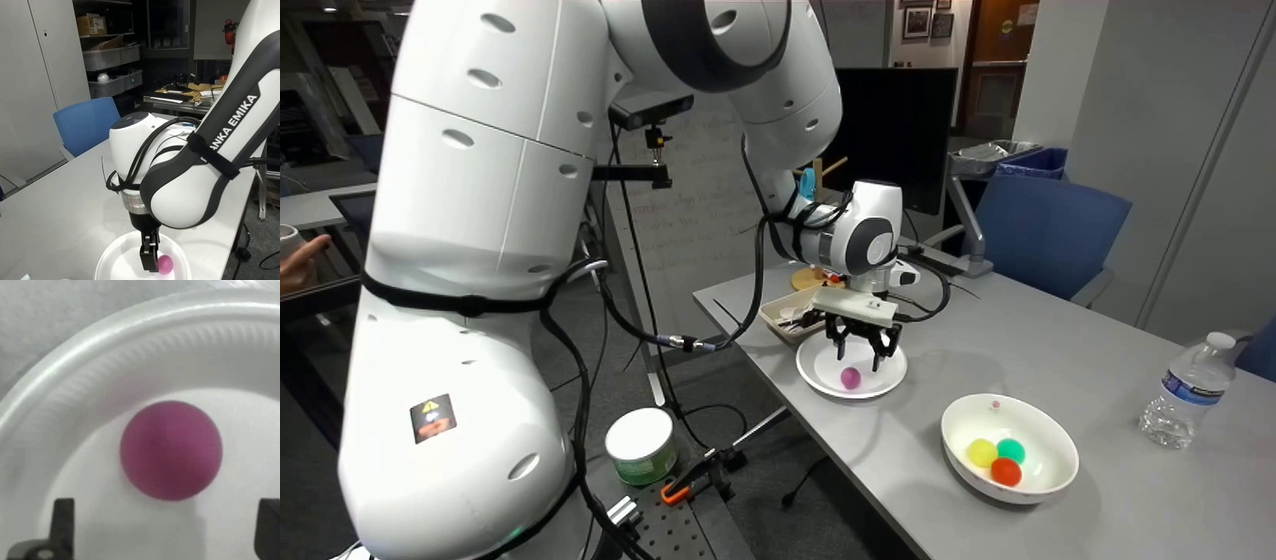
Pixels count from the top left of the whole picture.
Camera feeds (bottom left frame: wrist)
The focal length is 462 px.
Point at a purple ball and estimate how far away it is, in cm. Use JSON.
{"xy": [172, 450], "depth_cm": 19.1}
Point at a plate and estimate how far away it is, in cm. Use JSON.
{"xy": [240, 306], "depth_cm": 16.9}
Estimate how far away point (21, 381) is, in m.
0.173
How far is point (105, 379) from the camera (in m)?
0.183
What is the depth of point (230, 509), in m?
0.213
